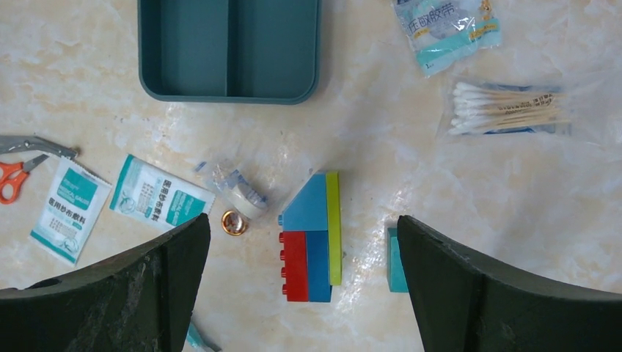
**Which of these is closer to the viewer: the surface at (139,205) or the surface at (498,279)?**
The surface at (498,279).

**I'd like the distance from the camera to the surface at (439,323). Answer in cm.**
10 centimeters.

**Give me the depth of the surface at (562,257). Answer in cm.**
28 centimeters.

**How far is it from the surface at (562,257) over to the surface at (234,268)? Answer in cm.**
30 centimeters.

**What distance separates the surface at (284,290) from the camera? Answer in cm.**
28 centimeters.

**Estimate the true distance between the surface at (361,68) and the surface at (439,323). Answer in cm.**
23 centimeters.

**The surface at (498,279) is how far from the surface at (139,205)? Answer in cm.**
32 centimeters.

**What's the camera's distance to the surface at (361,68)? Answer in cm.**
28 centimeters.

